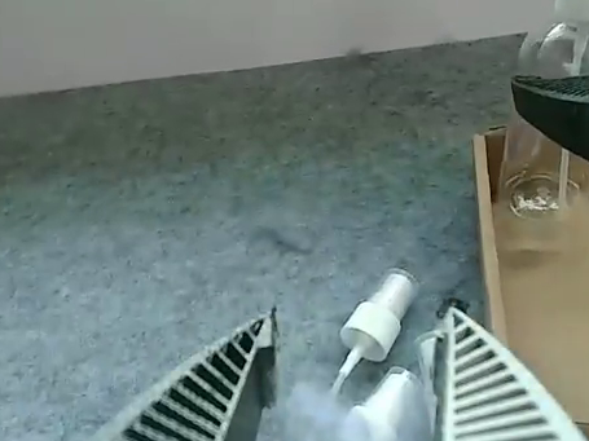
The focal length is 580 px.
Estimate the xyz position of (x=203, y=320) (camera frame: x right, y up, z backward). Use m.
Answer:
(-0.046, -0.051, -0.296)

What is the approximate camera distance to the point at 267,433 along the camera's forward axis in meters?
0.247

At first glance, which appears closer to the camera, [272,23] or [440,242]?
[440,242]

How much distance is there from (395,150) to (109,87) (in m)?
0.251

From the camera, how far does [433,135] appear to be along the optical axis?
365 mm

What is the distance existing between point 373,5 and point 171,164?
18.1 cm

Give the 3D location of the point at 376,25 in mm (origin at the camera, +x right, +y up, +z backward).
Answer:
(59, 141, -430)

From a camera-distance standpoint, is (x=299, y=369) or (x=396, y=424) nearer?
(x=396, y=424)

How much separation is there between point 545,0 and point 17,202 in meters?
0.383

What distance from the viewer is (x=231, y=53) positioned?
0.455m

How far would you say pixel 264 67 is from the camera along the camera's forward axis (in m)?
0.455

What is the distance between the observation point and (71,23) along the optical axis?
0.450 m

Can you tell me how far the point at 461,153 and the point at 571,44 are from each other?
0.133m

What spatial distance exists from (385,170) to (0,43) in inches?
12.89

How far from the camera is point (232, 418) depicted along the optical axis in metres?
0.101

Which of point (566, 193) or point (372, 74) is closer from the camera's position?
point (566, 193)

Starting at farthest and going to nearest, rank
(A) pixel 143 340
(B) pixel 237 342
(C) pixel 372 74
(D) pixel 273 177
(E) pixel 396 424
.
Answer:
(C) pixel 372 74 > (D) pixel 273 177 > (A) pixel 143 340 > (E) pixel 396 424 > (B) pixel 237 342

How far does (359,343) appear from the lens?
0.255 metres

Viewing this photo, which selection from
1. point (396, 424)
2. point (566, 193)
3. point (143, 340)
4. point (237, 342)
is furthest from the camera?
point (143, 340)

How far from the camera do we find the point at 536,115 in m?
0.205

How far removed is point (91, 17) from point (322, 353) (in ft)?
1.058

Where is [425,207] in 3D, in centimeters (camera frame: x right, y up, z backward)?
(7.2, 0.7, -32.3)

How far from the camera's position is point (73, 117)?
457 mm
